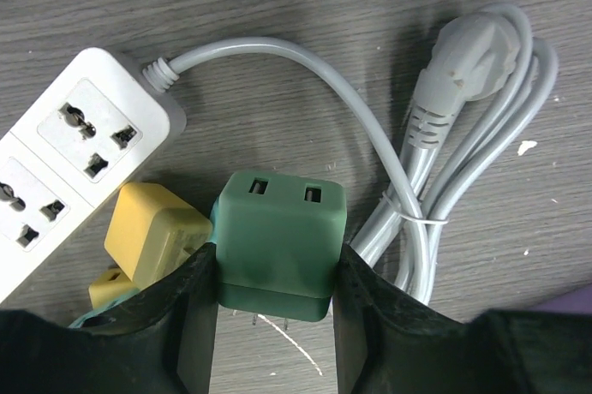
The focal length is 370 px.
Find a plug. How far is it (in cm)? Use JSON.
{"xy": [282, 216], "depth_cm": 11.3}
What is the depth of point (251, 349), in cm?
22.9
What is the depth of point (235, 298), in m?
0.125
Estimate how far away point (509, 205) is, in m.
0.207
